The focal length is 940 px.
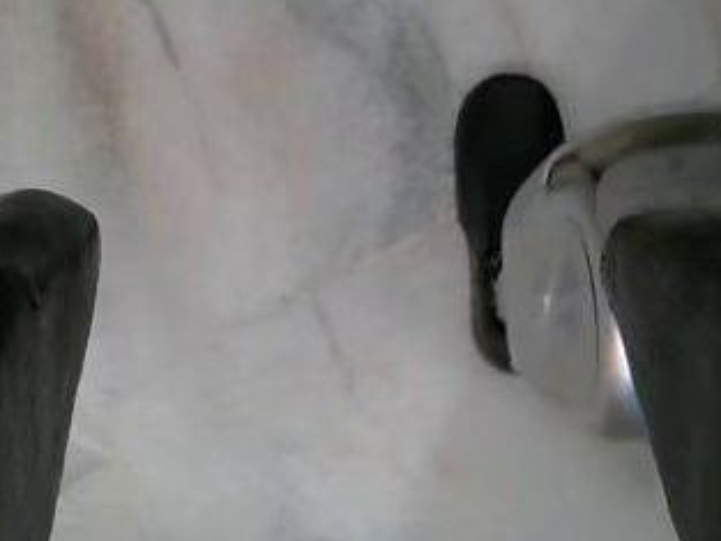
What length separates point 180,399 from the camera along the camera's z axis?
2.174 ft

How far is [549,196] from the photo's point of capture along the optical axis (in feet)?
1.201

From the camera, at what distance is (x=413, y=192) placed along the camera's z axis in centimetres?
61.8

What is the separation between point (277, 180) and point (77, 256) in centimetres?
53.7

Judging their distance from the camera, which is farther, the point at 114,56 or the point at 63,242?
the point at 114,56

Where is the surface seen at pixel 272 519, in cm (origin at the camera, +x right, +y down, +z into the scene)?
(-6.4, 17.6, 67.8)

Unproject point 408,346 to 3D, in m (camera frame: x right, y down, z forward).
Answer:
(0.032, 0.050, 0.643)

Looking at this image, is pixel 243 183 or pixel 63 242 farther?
pixel 243 183

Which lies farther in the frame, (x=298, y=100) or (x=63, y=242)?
(x=298, y=100)

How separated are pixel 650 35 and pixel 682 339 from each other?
0.544 metres

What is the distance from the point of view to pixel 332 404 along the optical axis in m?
0.656

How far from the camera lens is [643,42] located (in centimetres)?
58.7

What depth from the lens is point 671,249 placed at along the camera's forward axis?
3.65 inches

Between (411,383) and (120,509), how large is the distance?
23.4 cm

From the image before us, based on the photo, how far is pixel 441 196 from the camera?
617 millimetres

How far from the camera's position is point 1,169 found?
24.95 inches

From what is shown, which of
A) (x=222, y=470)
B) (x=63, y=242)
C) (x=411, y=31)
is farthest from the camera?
(x=222, y=470)

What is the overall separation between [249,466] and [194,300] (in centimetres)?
12.6

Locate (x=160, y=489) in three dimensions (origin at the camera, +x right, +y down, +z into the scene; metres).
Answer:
(-0.146, 0.157, 0.679)

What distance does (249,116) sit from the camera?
614mm

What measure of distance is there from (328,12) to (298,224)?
143 millimetres

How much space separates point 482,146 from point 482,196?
0.106 feet

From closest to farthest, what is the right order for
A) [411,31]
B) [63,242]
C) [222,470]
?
[63,242], [411,31], [222,470]
